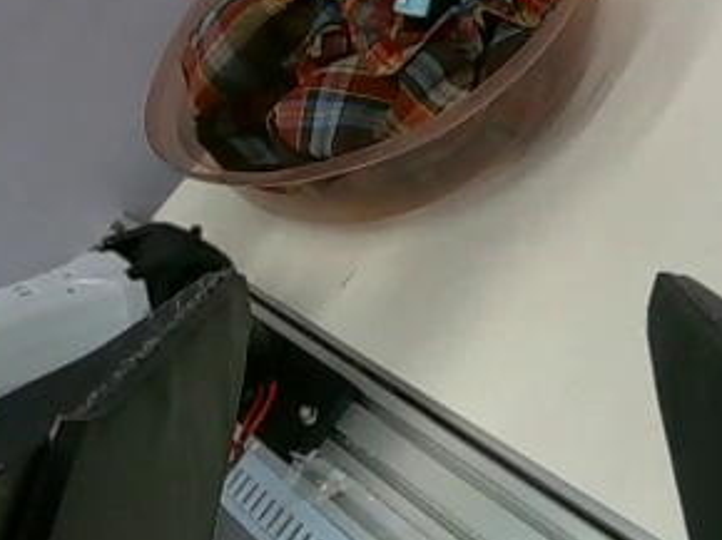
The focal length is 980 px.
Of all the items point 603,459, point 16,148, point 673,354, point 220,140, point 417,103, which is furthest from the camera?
point 16,148

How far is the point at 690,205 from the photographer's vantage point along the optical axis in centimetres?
63.4

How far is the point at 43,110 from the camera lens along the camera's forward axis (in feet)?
3.012

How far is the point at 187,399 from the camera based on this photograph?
0.124 meters

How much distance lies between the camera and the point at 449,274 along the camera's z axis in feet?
2.373

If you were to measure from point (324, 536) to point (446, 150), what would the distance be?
0.887 feet

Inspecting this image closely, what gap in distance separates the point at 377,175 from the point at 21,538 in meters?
0.630

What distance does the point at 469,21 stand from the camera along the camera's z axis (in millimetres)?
701

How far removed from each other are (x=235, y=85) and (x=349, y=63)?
3.98 inches

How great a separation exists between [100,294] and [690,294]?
547mm

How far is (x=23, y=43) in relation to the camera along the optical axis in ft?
2.901

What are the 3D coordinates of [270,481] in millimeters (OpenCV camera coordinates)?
(-62, 146, 711)

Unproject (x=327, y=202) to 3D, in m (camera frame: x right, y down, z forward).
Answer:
(-0.025, -0.053, 0.755)

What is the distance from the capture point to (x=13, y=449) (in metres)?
0.087

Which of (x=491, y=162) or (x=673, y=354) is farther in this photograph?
(x=491, y=162)

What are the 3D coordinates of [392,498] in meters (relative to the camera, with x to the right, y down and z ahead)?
(0.021, 0.145, 0.645)

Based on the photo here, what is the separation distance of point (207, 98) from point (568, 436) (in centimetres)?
40.2

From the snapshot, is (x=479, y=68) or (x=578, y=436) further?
(x=479, y=68)

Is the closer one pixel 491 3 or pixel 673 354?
pixel 673 354

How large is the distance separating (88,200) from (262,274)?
239mm

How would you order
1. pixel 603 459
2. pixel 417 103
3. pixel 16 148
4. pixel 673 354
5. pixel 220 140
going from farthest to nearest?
pixel 16 148 → pixel 220 140 → pixel 417 103 → pixel 603 459 → pixel 673 354

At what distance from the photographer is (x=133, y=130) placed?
0.979 m

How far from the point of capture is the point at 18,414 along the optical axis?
0.318 feet
